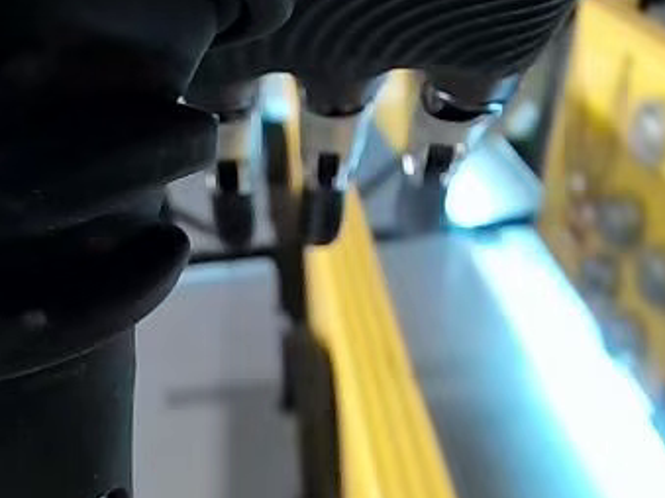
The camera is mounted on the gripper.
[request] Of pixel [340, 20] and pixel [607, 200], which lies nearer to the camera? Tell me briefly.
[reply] That's pixel [340, 20].
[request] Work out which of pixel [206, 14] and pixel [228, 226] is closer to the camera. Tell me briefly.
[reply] Pixel [206, 14] is nearer the lens.
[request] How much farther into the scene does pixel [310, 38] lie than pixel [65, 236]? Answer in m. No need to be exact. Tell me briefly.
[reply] Around 0.03 m, I think.
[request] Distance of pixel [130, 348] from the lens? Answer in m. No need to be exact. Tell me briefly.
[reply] It's about 0.07 m away.
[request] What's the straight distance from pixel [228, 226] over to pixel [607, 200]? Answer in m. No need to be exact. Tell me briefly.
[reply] It's about 0.86 m.
